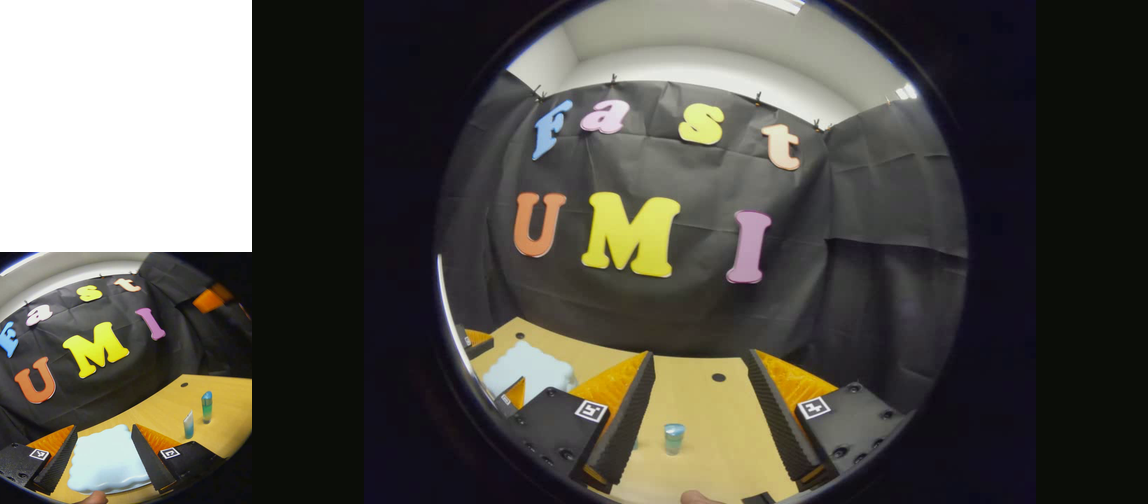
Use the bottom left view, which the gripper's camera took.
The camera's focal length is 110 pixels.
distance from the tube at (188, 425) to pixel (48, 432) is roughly 802mm
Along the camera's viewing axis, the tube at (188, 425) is 260mm out.
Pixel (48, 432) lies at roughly 530mm from the camera.
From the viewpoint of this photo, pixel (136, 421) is 527mm away.
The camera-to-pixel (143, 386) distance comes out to 695mm.
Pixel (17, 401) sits 458mm from the camera.
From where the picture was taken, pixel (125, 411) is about 657mm away.
